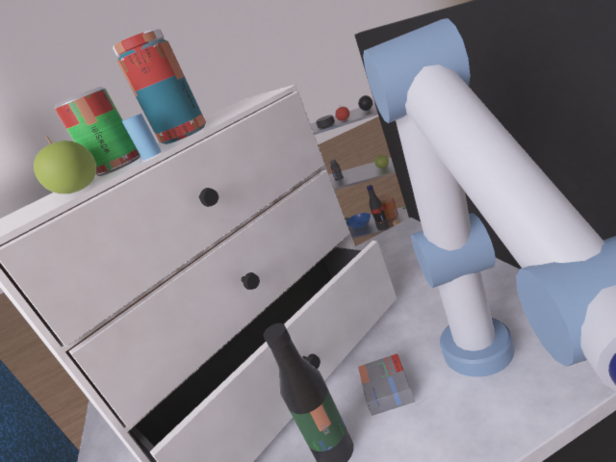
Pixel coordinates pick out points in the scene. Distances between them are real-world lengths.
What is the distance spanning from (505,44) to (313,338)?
533 millimetres

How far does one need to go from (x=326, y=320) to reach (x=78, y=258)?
0.398m

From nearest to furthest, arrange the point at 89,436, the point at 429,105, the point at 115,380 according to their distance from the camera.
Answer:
the point at 429,105
the point at 115,380
the point at 89,436

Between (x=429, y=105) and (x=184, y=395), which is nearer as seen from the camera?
(x=429, y=105)

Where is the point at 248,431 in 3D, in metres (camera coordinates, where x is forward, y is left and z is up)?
(0.653, 0.088, -0.300)

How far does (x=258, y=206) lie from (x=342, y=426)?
0.355 m

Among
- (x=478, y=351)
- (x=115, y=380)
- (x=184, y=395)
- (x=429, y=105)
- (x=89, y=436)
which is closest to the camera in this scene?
(x=429, y=105)

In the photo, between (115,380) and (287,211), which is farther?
(287,211)

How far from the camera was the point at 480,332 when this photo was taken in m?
0.647

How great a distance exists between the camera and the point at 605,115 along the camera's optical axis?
533 millimetres

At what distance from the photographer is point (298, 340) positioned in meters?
0.709

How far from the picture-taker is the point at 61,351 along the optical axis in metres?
0.542

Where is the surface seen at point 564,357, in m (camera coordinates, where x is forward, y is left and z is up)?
(0.340, -0.200, -0.099)

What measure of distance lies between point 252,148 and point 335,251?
1.045ft

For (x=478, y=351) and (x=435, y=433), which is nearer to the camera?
(x=435, y=433)

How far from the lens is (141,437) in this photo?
63.0 centimetres

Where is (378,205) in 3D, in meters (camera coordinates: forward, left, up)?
(2.129, -0.345, 0.124)

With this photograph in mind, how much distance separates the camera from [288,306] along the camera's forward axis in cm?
90.6

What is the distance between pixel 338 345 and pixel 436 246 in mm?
286

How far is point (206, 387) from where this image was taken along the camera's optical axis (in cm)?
78.7

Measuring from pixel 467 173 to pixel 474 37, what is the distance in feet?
1.239

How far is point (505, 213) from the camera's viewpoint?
1.230 ft

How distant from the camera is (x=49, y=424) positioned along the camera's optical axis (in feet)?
3.318
